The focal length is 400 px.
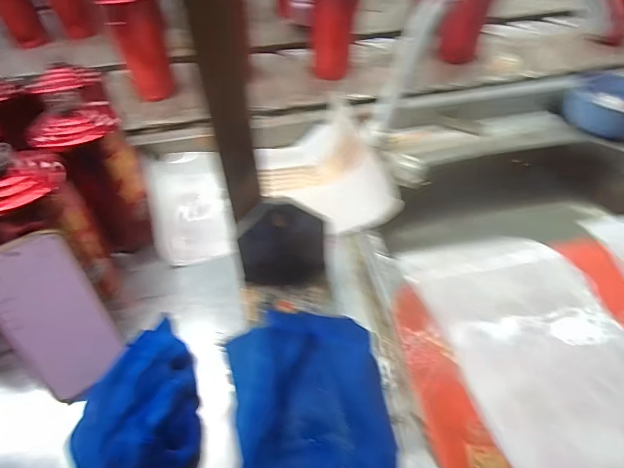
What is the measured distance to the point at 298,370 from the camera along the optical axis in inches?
14.73

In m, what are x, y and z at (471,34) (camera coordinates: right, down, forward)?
(0.267, -0.336, 0.653)

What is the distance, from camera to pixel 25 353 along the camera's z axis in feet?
1.179

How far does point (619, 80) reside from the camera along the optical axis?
1.912 feet

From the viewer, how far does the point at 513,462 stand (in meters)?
0.349

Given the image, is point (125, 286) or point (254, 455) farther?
point (125, 286)

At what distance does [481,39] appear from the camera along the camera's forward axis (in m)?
0.731

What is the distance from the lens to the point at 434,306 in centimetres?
43.7

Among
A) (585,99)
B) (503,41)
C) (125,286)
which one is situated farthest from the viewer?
(503,41)

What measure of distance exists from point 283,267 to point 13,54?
686 mm

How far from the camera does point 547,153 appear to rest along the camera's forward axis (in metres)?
0.620

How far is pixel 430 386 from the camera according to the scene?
0.389m

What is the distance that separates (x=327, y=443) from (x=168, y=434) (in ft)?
0.426

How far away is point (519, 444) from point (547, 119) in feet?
1.618

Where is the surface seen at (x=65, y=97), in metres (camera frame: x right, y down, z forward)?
(-0.237, -0.132, 0.363)

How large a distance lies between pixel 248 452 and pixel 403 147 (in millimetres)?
439

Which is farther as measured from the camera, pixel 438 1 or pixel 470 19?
pixel 470 19

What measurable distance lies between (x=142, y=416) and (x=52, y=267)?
151mm

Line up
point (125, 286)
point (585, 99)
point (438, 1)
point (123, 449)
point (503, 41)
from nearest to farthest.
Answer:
point (123, 449)
point (438, 1)
point (125, 286)
point (585, 99)
point (503, 41)

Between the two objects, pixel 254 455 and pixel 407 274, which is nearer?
pixel 254 455

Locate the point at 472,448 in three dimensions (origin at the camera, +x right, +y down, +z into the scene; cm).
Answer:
(13.3, 17.7, 35.5)

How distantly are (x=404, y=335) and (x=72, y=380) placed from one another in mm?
332

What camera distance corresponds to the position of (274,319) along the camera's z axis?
0.421 meters
